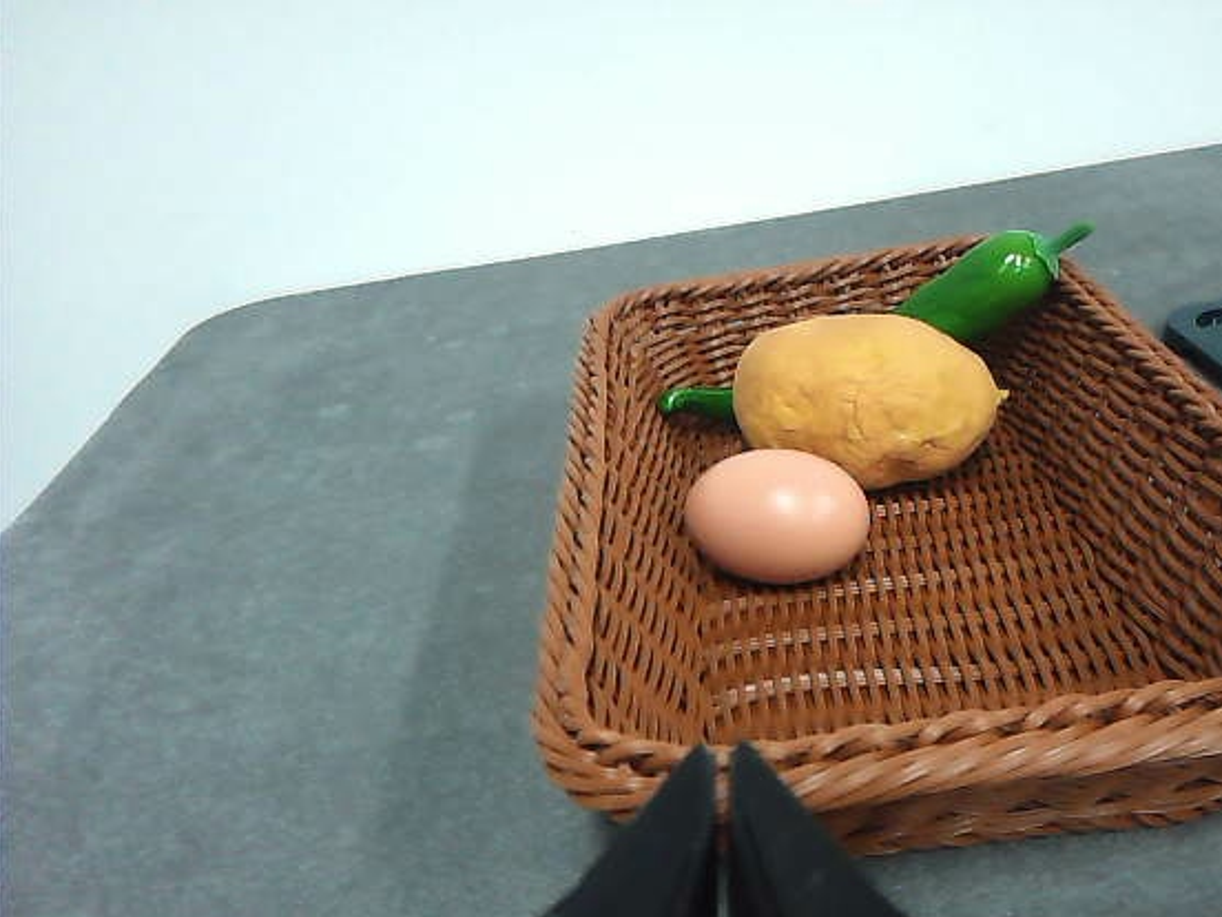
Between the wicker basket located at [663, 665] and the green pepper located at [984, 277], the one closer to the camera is the wicker basket.
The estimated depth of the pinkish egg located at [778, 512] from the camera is 307 mm.
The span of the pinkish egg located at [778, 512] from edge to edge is 58 mm.
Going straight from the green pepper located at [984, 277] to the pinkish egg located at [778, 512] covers 142 mm.
